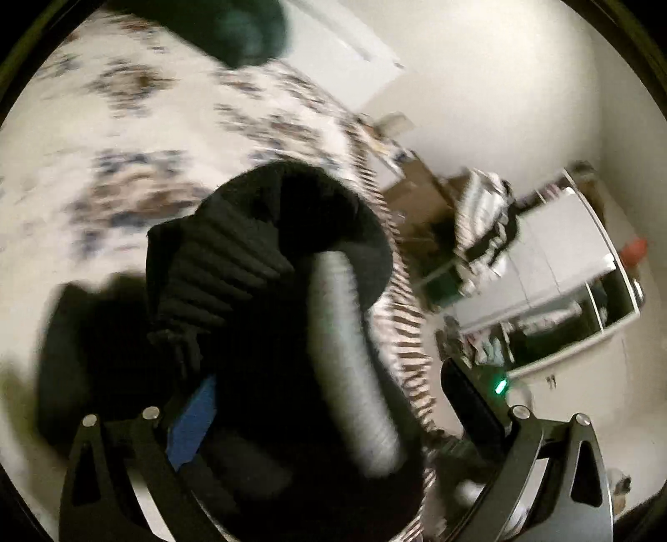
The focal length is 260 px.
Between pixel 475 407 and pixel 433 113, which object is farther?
pixel 433 113

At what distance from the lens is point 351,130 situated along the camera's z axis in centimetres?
106.1

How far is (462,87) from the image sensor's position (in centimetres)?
121.1

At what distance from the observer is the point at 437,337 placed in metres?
2.08

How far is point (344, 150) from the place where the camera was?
2.773 feet

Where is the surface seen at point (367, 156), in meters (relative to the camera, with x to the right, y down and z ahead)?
(0.143, -0.542, 1.017)

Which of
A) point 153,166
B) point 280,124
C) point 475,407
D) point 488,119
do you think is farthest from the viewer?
point 488,119

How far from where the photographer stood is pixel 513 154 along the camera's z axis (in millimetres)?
1677

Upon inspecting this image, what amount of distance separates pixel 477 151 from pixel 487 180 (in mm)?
456

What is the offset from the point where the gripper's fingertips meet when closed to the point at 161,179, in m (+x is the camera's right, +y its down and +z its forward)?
(-0.242, -0.174, 0.142)

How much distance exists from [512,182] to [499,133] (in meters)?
0.70

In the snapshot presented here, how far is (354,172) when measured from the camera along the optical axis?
79.5cm

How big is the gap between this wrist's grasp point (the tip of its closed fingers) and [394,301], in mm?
471

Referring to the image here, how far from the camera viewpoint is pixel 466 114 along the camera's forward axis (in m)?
1.40

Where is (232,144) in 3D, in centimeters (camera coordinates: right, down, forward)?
(-19.7, -26.1, 41.1)

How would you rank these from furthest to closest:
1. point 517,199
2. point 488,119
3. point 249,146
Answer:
point 517,199 → point 488,119 → point 249,146

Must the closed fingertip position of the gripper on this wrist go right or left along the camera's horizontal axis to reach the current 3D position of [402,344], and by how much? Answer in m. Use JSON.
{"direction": "right", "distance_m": 0.153}

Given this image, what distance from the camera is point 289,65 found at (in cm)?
95.9

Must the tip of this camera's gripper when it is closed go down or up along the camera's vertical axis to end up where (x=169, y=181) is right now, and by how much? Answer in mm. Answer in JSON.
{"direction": "up", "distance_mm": 173}

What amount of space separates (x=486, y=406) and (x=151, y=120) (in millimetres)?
523

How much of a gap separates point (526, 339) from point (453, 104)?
214.4cm

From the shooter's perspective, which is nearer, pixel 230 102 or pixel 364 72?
pixel 230 102

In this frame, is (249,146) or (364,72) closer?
(249,146)

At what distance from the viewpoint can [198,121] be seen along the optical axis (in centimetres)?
36.1

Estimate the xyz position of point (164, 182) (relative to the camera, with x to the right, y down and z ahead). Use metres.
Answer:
(-0.237, -0.136, 0.275)

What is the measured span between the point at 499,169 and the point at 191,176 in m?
2.51

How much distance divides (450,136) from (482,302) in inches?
62.42
